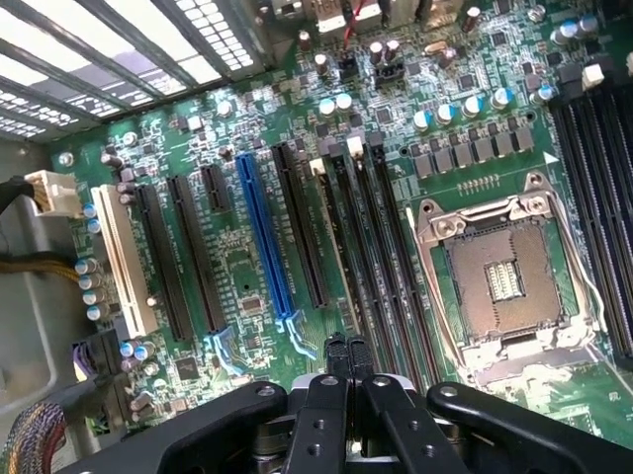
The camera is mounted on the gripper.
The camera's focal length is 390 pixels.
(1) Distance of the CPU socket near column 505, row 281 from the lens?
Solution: 202 millimetres
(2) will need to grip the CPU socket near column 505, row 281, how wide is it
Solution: 78 millimetres
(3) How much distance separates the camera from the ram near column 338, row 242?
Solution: 210 millimetres
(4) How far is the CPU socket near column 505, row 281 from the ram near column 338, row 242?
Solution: 90 millimetres
